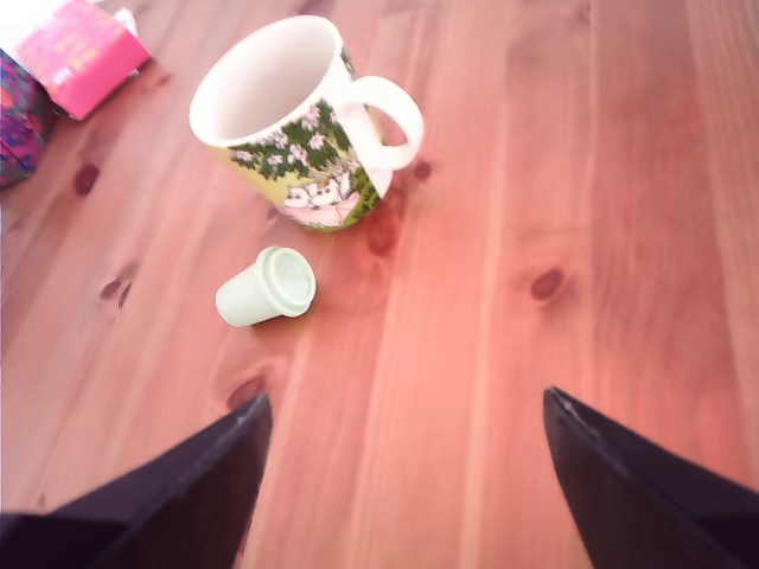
Operator: Would the tree-printed white mug @ (x=297, y=120) make it through a 40 mm-wide passage?
Robot: no
Operator: The pink box @ (x=81, y=49) or the reddish wooden table @ (x=617, y=178), which one's closer?
Robot: Pretty sure it's the reddish wooden table.
Operator: How long is the pale mint green capsule @ (x=265, y=287) (mm)? Roughly is fine.
Robot: Somewhere around 50 mm.
Operator: What would you say the width of the pale mint green capsule @ (x=265, y=287) is (mm)? Roughly is fine.
Robot: Roughly 33 mm.
Operator: Estimate the distance between the camera and the tree-printed white mug @ (x=297, y=120). Use mm. Roughly is fine.
Robot: Depth: 230 mm.
Operator: Of the two, the floral tissue box @ (x=18, y=120) and the pale mint green capsule @ (x=265, y=287), which one is farther back?
Robot: The floral tissue box is further away.
Operator: Okay, and how long is the tree-printed white mug @ (x=297, y=120) (mm)? Roughly is fine.
Robot: I'd guess 107 mm.
